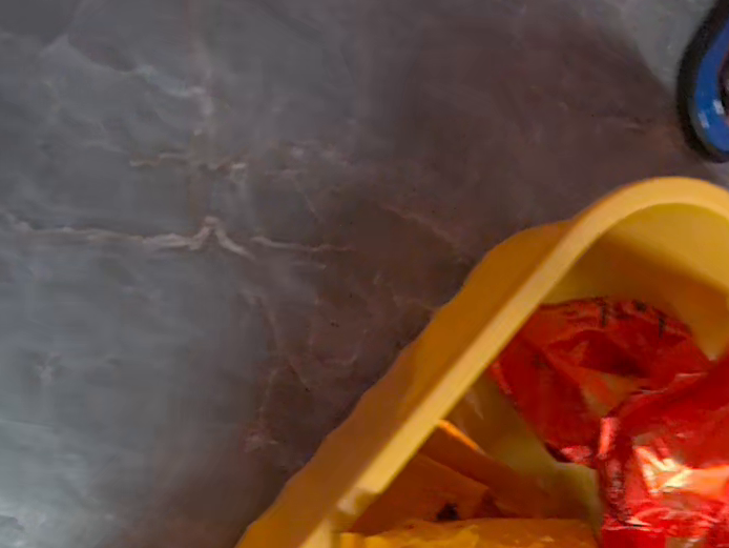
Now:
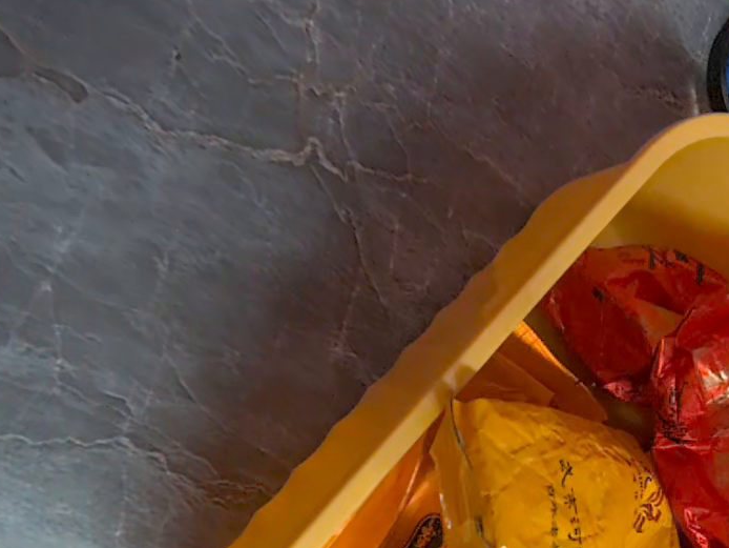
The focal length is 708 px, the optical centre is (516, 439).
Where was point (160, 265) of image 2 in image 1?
[43, 374]
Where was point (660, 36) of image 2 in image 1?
[618, 56]
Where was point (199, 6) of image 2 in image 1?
[63, 89]
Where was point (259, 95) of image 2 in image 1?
[143, 178]
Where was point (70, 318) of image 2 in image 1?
out of view
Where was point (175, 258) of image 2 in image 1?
[61, 364]
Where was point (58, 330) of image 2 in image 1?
out of view
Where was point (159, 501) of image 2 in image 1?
out of view
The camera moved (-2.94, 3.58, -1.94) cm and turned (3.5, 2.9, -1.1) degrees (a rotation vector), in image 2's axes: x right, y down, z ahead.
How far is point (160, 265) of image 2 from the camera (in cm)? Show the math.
Match in image 1: (43, 374)
Lens distortion: small, but non-square pixels can throw off triangulation
Depth by eye ≈ 18.4 cm
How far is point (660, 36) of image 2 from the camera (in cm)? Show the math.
Match in image 1: (618, 56)
Lens distortion: small, but non-square pixels can throw off triangulation
Depth by eye ≈ 25.6 cm
